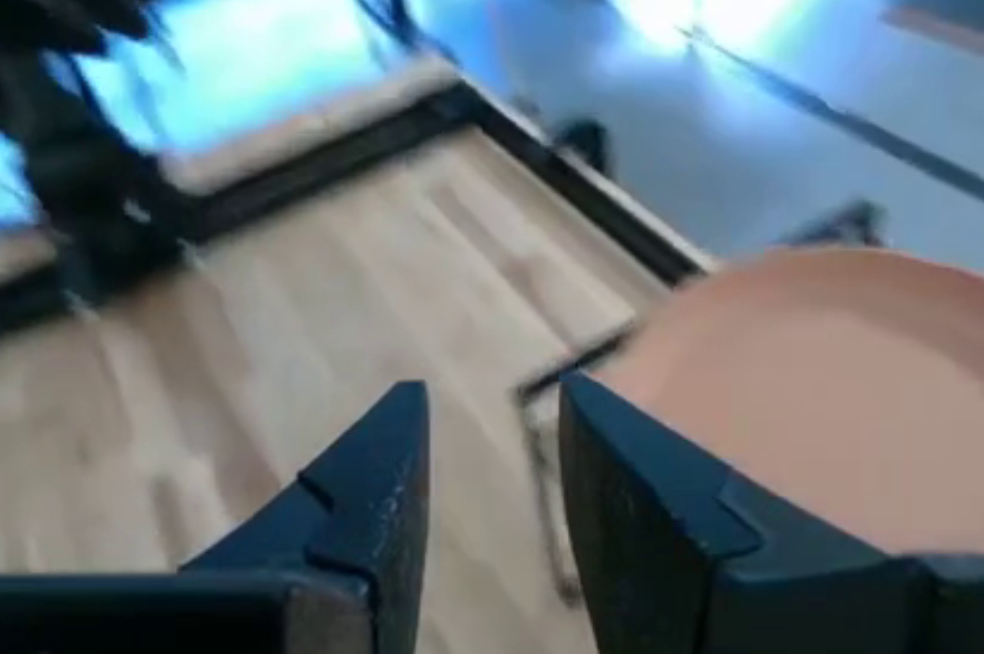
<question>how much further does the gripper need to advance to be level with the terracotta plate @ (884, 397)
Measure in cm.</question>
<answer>That'd be 17.0cm.</answer>
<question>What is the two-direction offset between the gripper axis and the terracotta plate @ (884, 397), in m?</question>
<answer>Move the gripper 0.171m right and 0.093m down.</answer>
